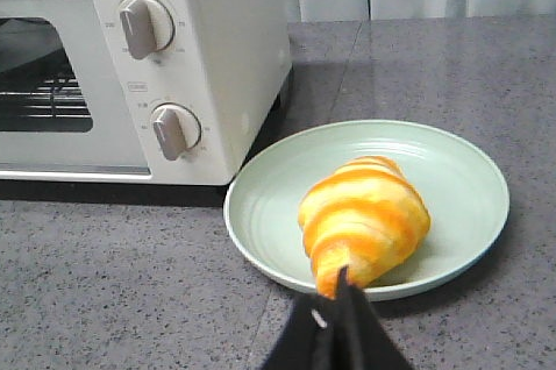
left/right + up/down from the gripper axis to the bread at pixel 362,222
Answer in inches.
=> 0.8 in to the right / 2.6 in down
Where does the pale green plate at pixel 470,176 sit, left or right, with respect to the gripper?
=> right
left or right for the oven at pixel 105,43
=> left
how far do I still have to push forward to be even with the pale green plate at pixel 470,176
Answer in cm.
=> 30.2 cm
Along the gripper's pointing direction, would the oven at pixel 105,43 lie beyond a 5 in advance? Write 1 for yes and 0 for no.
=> 1
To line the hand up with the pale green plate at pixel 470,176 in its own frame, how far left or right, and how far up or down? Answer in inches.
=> 4.2 in to the right / 3.0 in down
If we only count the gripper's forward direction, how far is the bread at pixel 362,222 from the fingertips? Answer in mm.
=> 200 mm
